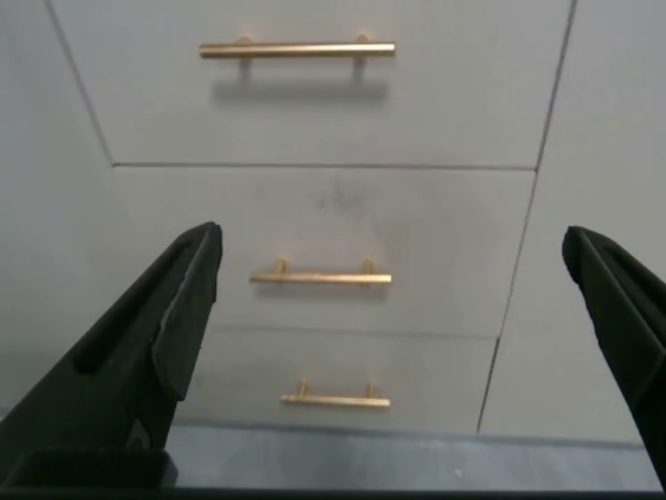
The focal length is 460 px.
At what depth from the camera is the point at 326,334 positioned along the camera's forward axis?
58.9 cm

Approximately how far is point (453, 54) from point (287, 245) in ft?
0.83

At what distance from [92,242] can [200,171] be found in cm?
17.8

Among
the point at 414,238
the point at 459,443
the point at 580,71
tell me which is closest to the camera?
the point at 580,71

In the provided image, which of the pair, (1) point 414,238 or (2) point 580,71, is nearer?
(2) point 580,71

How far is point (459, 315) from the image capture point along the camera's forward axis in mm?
545

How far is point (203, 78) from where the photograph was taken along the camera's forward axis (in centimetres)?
38.5

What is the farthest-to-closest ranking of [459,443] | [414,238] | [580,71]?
[459,443] > [414,238] > [580,71]

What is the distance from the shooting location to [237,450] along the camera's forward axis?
79.6 centimetres

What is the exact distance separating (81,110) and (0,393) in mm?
663

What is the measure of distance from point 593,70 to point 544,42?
0.157 feet

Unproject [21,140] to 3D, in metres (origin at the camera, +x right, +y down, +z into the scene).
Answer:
(-0.296, -0.104, 0.448)

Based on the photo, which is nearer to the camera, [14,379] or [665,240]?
[665,240]

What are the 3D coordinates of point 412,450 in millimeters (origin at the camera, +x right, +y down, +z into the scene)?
(136, 342, 763)

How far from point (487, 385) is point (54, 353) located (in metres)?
0.65

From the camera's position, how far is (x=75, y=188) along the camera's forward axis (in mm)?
478

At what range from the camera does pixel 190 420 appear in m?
0.83

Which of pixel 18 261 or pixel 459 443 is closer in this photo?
pixel 18 261

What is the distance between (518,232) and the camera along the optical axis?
455mm

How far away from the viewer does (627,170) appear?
39.7 centimetres

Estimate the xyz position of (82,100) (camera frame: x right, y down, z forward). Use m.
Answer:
(-0.220, -0.131, 0.411)

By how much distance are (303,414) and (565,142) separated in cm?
56.5

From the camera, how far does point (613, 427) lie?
0.69 m
